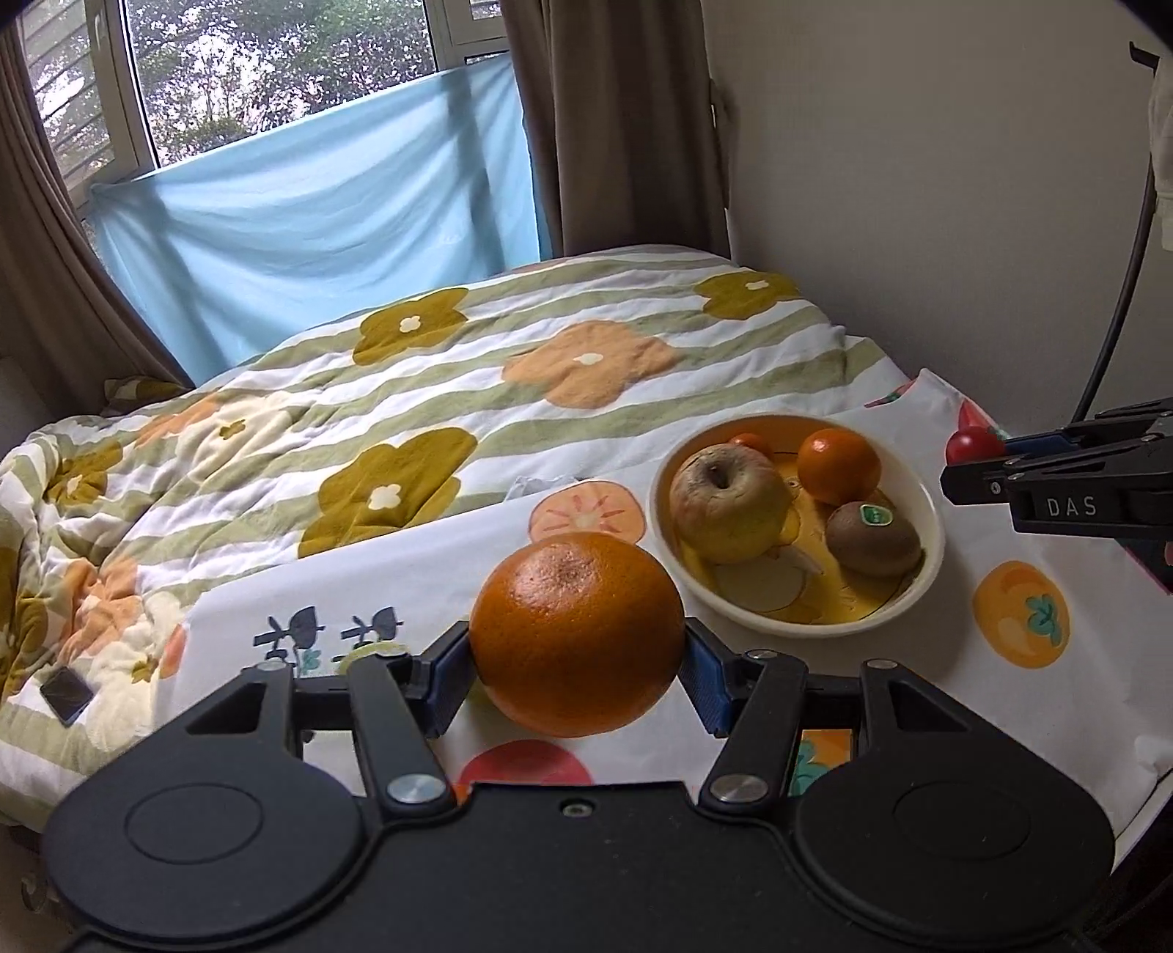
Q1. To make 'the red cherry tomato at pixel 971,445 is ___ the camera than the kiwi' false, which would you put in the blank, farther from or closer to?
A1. Farther from

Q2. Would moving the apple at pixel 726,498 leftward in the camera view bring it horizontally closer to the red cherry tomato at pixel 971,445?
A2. No

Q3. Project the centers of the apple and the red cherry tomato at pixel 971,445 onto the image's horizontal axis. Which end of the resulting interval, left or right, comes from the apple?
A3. Left

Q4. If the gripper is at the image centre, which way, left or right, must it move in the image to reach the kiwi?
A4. Right

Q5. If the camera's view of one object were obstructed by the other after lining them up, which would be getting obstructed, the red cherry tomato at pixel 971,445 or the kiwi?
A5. The kiwi

